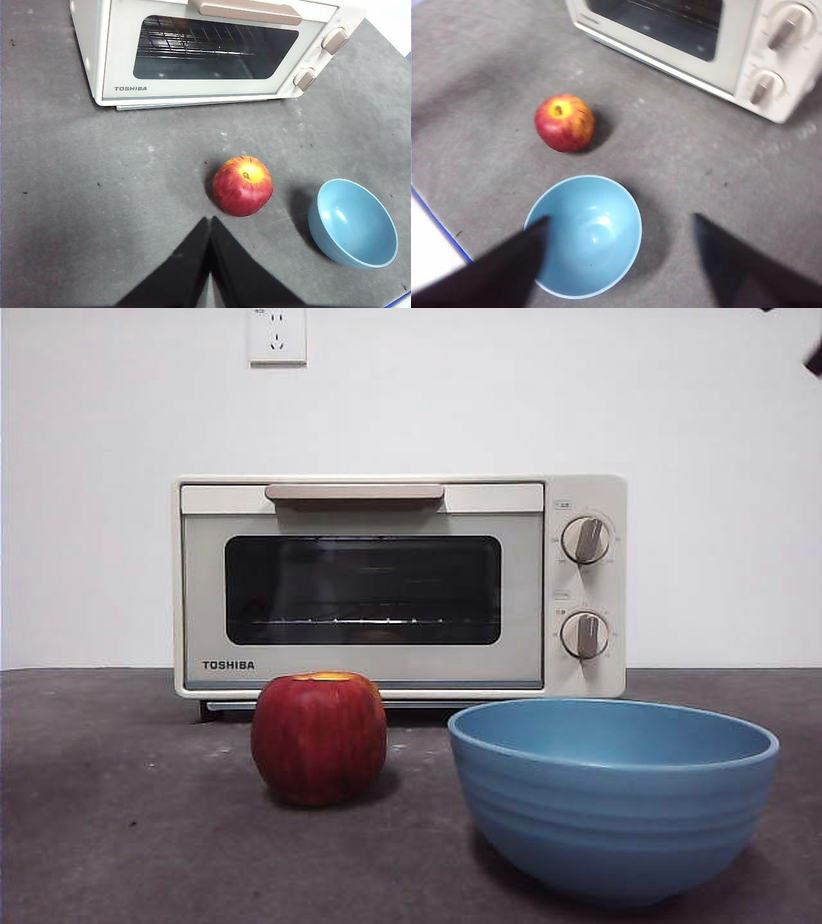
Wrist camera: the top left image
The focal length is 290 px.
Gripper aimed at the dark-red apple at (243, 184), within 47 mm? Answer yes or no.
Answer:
No
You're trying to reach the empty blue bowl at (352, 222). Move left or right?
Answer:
To bring the tool in line with the empty blue bowl at (352, 222), nudge it right.
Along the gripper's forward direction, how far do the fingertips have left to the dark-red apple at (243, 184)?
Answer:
The dark-red apple at (243, 184) lies ahead of the gripper tips, along the gripper axis, by 20.0 cm.
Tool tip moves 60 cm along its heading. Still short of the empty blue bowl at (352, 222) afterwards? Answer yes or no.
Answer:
No
